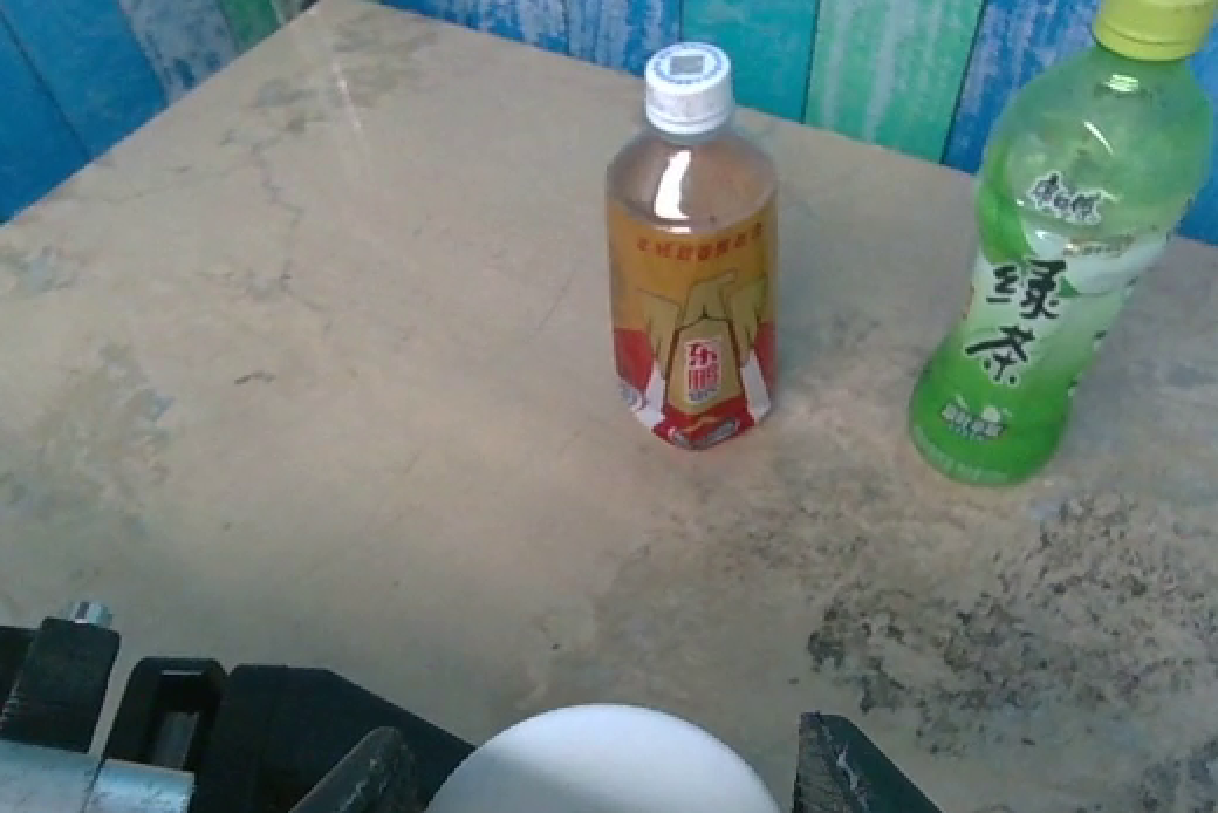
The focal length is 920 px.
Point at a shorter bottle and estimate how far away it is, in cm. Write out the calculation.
Location: (689, 289)
Endpoints: (607, 246), (776, 246)
Apparent size = 776 - 607 = 169 px
Physical size ≈ 6.6 cm
Depth = focal length · physical size / apparent size = 920 · 6.6 / 169 = 35.9 cm
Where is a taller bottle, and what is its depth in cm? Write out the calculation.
Location: (1052, 254)
Endpoints: (981, 164), (1155, 260)
Apparent size = √((1155 - 981)² + (260 - 164)²) = 199 px
Physical size ≈ 6.5 cm
Depth = focal length · physical size / apparent size = 920 · 6.5 / 199 = 30.1 cm
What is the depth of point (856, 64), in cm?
56.0
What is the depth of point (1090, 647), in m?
0.37
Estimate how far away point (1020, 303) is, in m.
0.33
